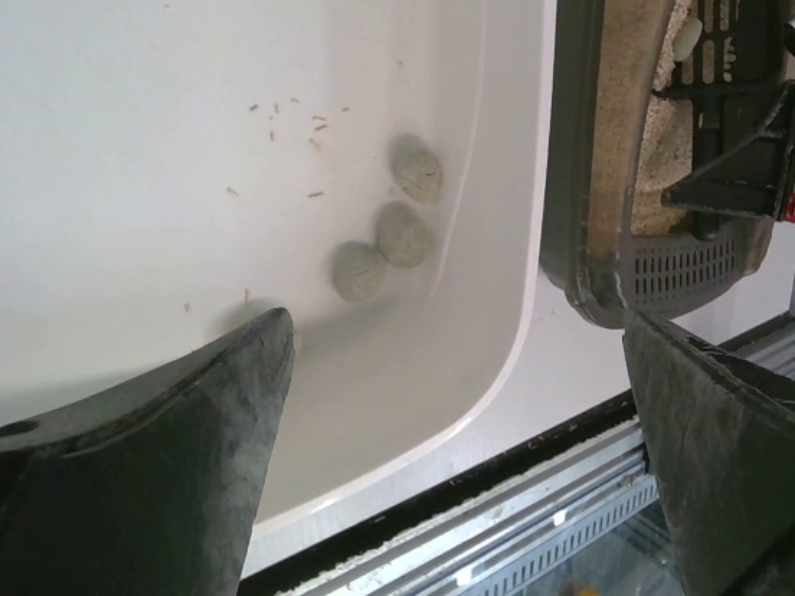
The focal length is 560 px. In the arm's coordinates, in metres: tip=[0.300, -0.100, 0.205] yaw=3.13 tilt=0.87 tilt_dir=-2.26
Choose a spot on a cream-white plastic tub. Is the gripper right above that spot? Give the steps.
Cream-white plastic tub: pixel (216, 64)
Where the gripper would land: (245, 221)
Gap right in the image ≈ -0.007 m
Gap up in the image ≈ 0.080 m
Image right, in the arm's axes = (cos(yaw), sin(yaw)) = (cos(3.13), sin(3.13)) = (-1.000, 0.012)
Image up, in the arm's axes = (-sin(yaw), cos(yaw)) = (-0.012, -1.000)
Move = gap right × image right + gap up × image up = -0.007 × (-1.000, 0.012) + 0.080 × (-0.012, -1.000) = (0.006, -0.080) m
New position = tip + move = (0.300, -0.100) + (0.006, -0.080) = (0.306, -0.180) m
Length of the move = √(0.006² + (-0.080)²) = 0.080 m
Lined up (within 0.02 m)? 0.080 ≥ 0.02, so no
